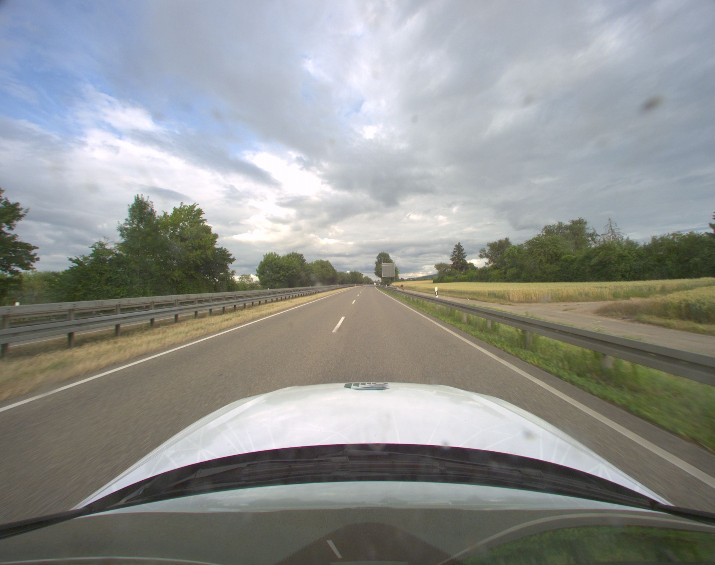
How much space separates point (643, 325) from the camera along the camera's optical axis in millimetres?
11056

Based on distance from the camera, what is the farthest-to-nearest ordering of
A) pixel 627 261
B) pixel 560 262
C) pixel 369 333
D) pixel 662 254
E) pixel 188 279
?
pixel 560 262, pixel 627 261, pixel 662 254, pixel 188 279, pixel 369 333

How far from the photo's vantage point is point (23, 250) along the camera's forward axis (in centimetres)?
1636

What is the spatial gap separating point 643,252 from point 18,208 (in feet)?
199

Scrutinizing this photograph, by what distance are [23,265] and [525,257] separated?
81.5m

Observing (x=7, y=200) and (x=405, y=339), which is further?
(x=7, y=200)

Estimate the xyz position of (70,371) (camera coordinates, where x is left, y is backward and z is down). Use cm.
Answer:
(507, -464, 155)

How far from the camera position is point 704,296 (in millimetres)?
11175

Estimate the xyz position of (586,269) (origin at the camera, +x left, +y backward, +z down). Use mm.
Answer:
(-36306, -43377, -1770)

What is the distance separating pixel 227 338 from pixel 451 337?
6.09 metres

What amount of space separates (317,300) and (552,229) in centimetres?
6977

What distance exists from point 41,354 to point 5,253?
14.0 metres

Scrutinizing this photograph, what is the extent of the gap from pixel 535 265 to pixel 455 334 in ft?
197

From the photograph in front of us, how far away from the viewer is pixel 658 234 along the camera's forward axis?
34.5 meters

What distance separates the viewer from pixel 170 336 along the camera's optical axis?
310 inches

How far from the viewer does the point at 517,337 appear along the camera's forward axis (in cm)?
643

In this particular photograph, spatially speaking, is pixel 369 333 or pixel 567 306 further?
pixel 567 306

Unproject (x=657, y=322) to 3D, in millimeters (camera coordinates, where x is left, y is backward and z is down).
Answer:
(-12189, -11055, 1702)

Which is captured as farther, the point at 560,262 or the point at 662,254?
the point at 560,262

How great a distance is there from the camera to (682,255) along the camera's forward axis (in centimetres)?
3130

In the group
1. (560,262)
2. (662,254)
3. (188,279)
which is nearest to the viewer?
(188,279)

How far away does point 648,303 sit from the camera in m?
12.4

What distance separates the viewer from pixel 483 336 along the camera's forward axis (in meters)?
7.06
